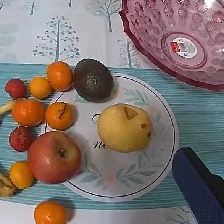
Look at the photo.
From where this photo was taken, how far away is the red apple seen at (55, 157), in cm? ~26.0 cm.
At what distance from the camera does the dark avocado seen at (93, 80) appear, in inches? ~12.7 in.
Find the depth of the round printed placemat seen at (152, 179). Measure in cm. ~31.8 cm.
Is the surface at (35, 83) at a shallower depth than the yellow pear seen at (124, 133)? No.
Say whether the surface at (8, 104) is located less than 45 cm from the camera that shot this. Yes.
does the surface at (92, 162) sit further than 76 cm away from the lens No.
